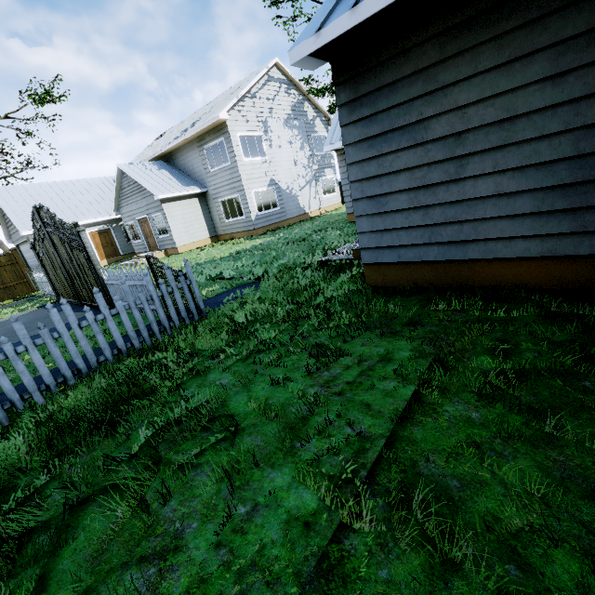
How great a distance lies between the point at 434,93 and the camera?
11.1ft

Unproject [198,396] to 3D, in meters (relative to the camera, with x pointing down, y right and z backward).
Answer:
(0.97, -0.97, -2.90)

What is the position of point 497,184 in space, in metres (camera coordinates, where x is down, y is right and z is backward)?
(-1.27, 2.25, -3.34)

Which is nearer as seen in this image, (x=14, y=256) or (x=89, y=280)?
(x=89, y=280)

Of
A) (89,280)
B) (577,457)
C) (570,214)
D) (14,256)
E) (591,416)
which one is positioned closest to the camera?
(577,457)

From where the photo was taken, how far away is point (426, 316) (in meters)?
3.66

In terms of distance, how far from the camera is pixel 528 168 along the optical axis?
3141mm

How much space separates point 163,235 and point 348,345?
17909 millimetres

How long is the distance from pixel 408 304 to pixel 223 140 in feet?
52.4

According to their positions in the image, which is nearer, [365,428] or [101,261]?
[365,428]

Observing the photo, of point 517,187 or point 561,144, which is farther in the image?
point 517,187

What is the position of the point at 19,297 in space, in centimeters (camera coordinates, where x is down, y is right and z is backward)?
(-2, -1420, -1522)

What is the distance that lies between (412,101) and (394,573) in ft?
14.1

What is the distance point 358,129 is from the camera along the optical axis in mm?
4043

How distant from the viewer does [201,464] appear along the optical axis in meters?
2.23

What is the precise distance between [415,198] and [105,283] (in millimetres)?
8014

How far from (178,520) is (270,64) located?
21735 mm

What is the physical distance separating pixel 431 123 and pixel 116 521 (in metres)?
4.74

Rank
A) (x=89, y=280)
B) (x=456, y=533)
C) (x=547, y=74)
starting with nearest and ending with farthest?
(x=456, y=533) < (x=547, y=74) < (x=89, y=280)

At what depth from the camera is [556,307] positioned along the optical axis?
3.14 meters

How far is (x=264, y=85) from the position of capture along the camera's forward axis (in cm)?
1759

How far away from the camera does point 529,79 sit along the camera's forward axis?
288 centimetres

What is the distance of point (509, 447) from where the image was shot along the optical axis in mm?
1808
